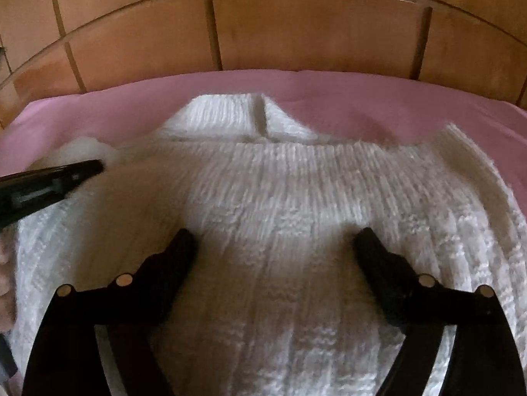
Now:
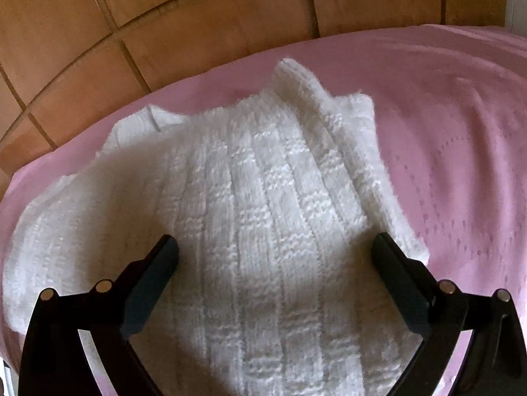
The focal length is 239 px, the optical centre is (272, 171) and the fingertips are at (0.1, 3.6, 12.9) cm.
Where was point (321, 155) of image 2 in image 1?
[510, 248]
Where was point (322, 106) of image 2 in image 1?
[509, 198]
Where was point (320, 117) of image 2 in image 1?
[508, 209]
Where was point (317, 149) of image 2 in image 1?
[505, 241]
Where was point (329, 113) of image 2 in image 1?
[514, 208]
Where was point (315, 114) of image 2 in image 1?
[502, 204]
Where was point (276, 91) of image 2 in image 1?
[441, 153]
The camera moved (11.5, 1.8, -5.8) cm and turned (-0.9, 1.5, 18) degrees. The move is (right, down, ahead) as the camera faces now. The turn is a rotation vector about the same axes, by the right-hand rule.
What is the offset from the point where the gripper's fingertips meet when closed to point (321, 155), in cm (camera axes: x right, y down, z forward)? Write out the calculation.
Match in image 1: (510, 248)
Lens distortion: too large to triangulate
Estimated depth ~ 14.3 cm
Right of the camera = (x - centre x) * depth / focal length = (321 - 272) * 14.3 / 239 = 2.9 cm
Down from the camera = (y - centre y) * depth / focal length = (155 - 171) * 14.3 / 239 = -1.0 cm
Offset = (right, down, depth) - fingertips = (2.9, -1.0, 14.3) - (0.1, 3.6, 12.9) = (2.8, -4.6, 1.4) cm
If I closed now, would that point be between the fingertips? no
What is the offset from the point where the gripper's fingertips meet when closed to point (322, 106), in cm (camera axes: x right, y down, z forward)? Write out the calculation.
Match in image 1: (509, 198)
Lens distortion: too large to triangulate
Estimated depth ~ 16.1 cm
Right of the camera ~ 3.5 cm
Down from the camera ~ -4.6 cm
Offset = (right, down, depth) - fingertips = (3.5, -4.6, 16.1) - (0.1, 3.6, 12.9) = (3.4, -8.2, 3.2) cm
If I closed now, would that point be between the fingertips? no
